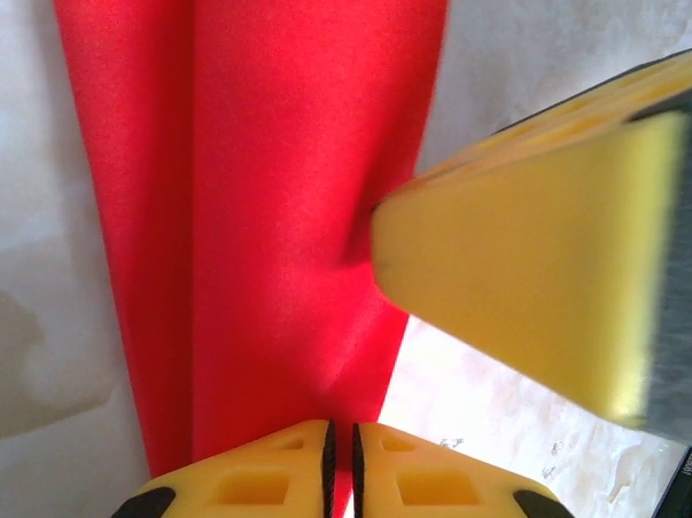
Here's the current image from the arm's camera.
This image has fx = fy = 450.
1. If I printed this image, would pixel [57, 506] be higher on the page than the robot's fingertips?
no
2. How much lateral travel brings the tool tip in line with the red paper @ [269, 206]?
left by 0.5 in
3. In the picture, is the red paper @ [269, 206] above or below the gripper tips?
above
